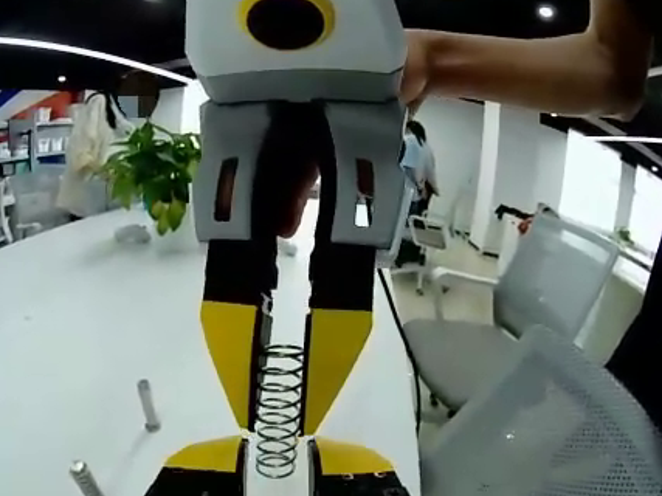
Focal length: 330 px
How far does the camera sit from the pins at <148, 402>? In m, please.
roughly 0.234 m
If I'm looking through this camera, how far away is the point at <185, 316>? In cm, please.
roughly 46.6 cm
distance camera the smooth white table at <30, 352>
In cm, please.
roughly 28.9 cm
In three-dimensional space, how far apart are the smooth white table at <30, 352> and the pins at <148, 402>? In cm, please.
roughly 25.4 cm
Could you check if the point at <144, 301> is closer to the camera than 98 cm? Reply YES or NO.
YES
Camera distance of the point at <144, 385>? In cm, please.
roughly 23.1 cm
